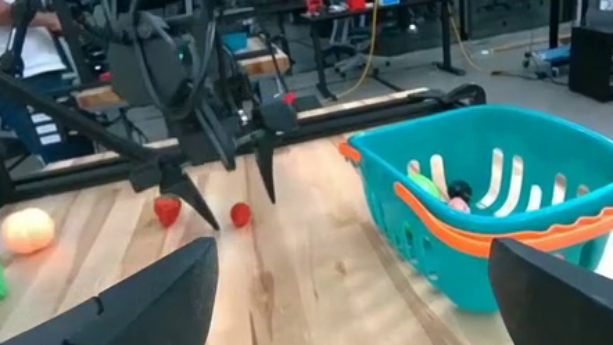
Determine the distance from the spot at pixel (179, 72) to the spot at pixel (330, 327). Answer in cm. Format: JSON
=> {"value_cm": 23.6}
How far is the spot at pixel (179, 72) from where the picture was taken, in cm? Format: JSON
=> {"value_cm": 37.5}
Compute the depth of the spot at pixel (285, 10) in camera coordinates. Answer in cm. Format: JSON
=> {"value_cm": 450.4}
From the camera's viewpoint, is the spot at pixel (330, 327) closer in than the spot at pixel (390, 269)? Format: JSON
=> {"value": true}
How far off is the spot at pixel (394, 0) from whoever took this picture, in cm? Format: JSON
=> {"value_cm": 423.1}
